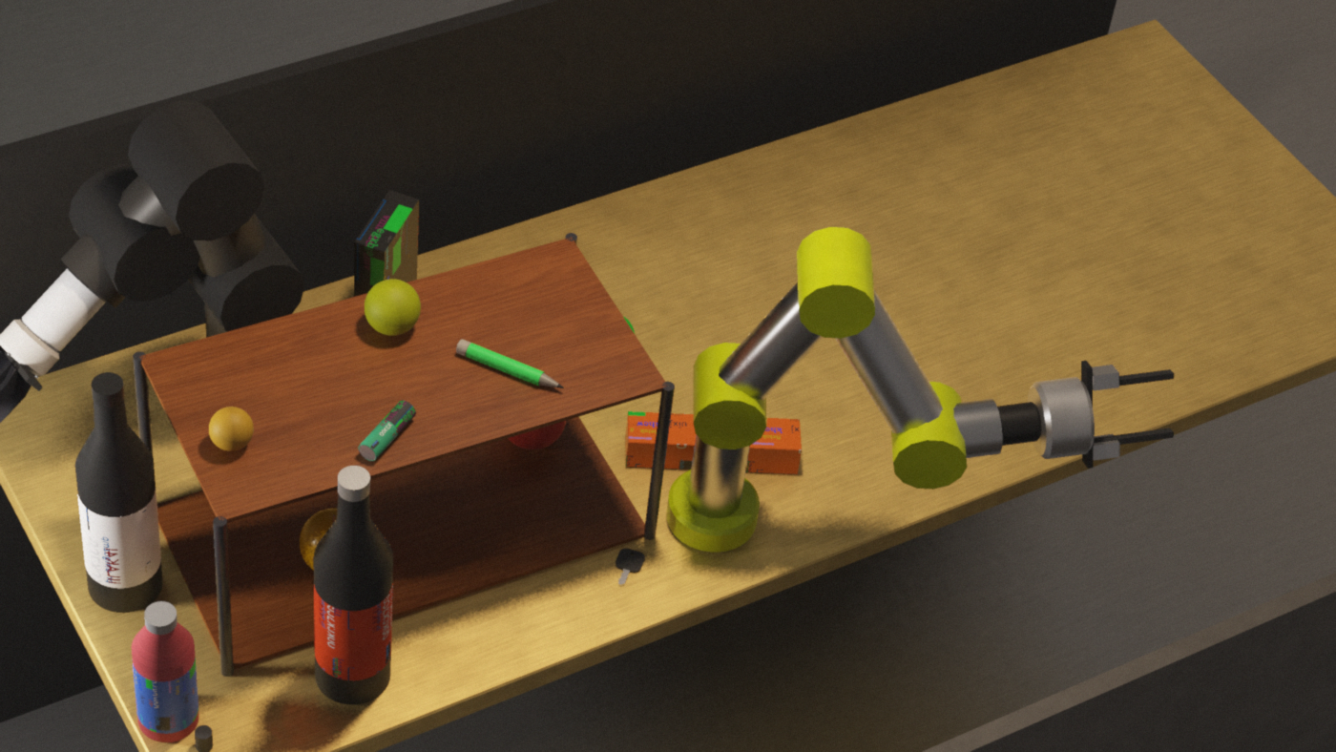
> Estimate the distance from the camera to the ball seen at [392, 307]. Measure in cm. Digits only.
273
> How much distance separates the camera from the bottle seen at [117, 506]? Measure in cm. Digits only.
268
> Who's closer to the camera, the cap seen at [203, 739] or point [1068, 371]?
cap seen at [203, 739]
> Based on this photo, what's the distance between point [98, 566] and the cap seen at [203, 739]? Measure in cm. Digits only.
22
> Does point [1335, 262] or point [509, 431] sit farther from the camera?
point [1335, 262]
